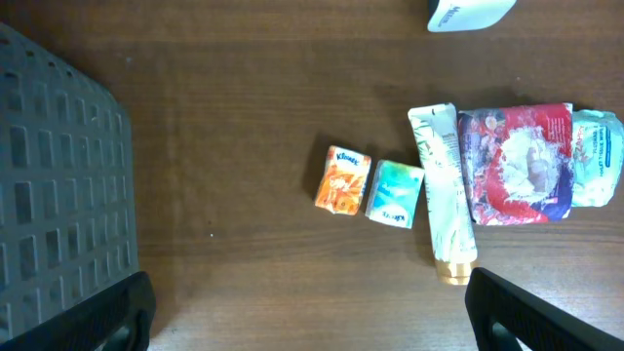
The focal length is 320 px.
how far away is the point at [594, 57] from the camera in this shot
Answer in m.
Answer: ~0.410m
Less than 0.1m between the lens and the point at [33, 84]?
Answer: Nope
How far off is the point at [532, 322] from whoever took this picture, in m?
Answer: ~0.068m
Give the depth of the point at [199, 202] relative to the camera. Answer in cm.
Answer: ~39.6cm
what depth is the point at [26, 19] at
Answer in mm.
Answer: ~383mm
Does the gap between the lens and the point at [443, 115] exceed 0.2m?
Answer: Yep
